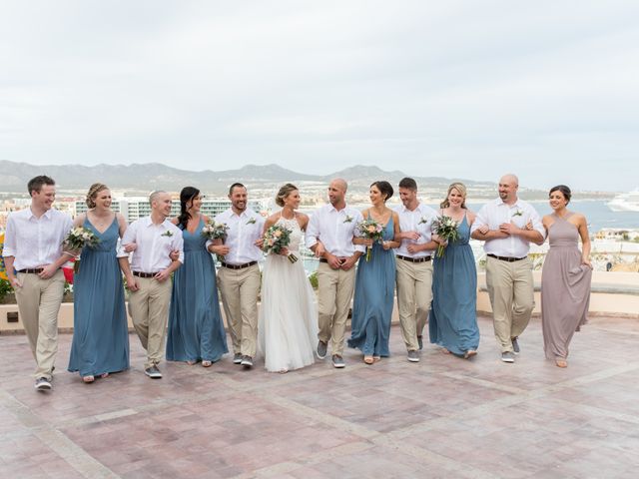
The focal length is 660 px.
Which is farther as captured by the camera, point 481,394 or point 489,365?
point 489,365

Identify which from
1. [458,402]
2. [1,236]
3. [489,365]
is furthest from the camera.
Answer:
[1,236]

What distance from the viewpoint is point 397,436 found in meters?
5.26

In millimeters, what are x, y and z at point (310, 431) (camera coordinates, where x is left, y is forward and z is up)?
(77, 5387, -1558)

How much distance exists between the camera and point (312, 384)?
6.90 meters

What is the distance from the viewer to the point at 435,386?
6.79 metres

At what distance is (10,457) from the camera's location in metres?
4.85

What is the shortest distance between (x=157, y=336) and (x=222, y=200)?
2302mm

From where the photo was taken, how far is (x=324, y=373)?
7395 millimetres

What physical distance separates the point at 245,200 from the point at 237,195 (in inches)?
5.1

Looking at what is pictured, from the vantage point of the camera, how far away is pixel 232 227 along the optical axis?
7766mm

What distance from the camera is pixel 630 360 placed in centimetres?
801

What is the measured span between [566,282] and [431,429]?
3.36 m

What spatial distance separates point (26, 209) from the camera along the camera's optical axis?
22.5ft

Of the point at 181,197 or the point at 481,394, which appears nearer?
the point at 481,394

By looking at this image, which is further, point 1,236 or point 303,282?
point 1,236

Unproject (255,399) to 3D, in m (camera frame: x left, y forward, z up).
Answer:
(0.61, 6.32, -1.52)

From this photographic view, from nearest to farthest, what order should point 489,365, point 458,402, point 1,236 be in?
point 458,402 < point 489,365 < point 1,236

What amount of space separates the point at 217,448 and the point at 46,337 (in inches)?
108

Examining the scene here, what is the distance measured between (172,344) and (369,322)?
2.40 metres

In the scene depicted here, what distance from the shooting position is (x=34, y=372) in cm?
739

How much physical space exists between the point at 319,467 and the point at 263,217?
390 centimetres

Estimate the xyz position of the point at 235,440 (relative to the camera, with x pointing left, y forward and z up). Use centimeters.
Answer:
(66, 518, -157)
